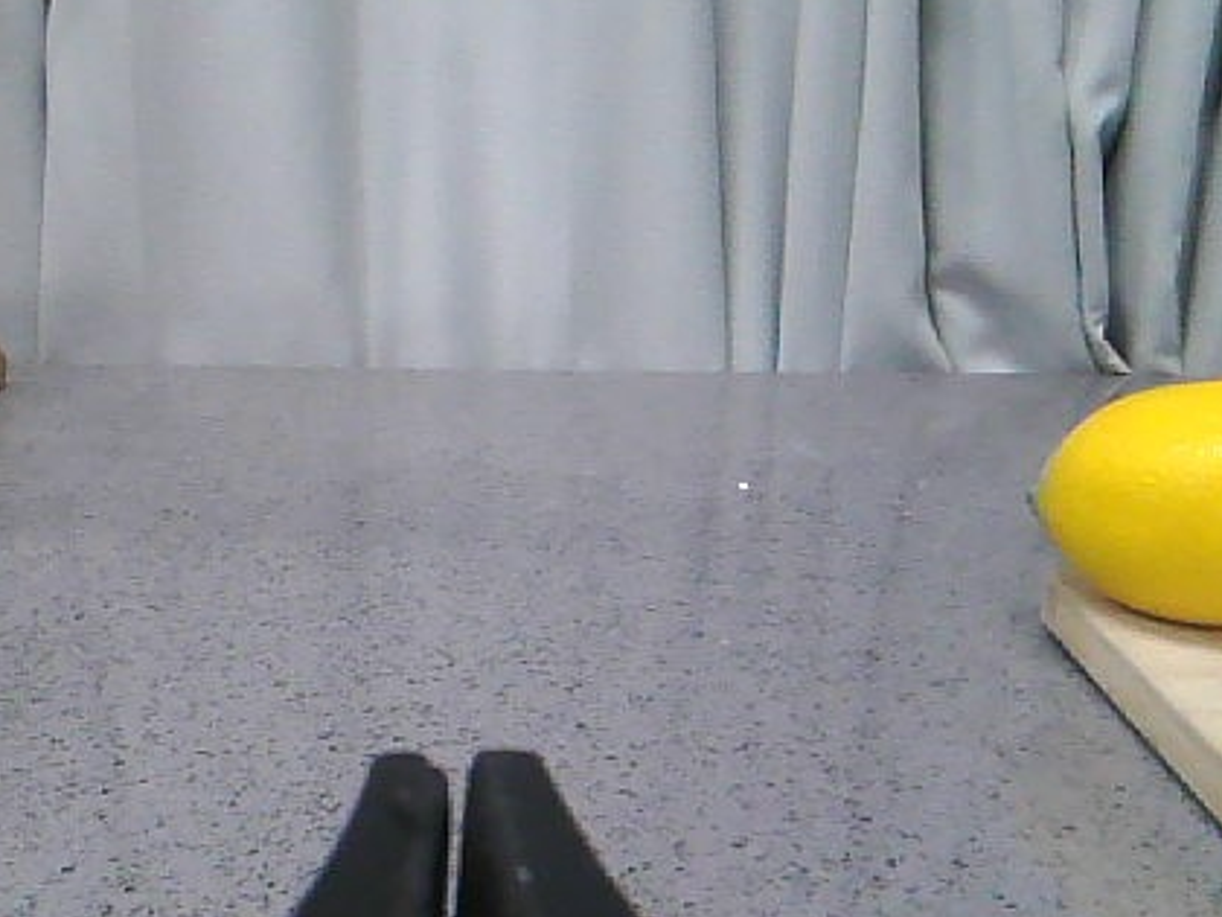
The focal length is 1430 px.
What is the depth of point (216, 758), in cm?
36.6
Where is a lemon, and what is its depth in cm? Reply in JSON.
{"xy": [1203, 502], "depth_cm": 37.0}
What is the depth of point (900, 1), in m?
0.704
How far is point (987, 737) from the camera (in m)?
0.372
